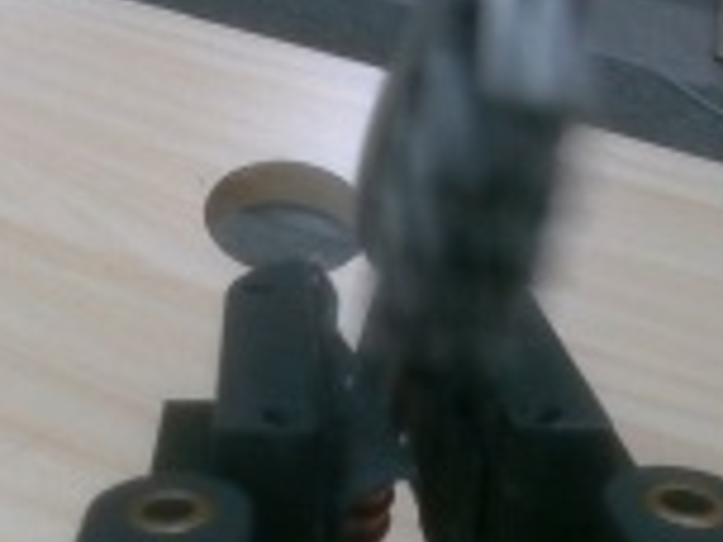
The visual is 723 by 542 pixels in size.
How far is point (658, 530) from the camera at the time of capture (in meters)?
0.07

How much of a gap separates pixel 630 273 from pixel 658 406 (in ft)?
0.16

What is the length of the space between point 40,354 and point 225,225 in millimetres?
69

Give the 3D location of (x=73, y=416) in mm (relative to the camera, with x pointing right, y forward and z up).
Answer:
(-72, 252, -36)

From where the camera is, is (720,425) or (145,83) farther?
(145,83)

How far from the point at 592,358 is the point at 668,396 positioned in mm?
22

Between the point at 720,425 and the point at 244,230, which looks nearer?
the point at 720,425

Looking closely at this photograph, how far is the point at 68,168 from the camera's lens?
12.26 inches

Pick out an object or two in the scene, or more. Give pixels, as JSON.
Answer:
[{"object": "toothbrush", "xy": [482, 135]}]

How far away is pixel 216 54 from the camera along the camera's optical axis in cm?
36.1

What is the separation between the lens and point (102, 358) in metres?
0.27

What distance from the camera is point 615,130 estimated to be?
1431mm

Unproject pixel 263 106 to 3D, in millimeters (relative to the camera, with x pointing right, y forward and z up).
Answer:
(-33, 344, 55)

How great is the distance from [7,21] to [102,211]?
0.342 ft

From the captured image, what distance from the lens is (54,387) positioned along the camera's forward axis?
0.26 meters

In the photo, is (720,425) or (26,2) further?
(26,2)

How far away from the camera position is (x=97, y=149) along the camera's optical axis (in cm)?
31.9

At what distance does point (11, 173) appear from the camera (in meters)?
0.31
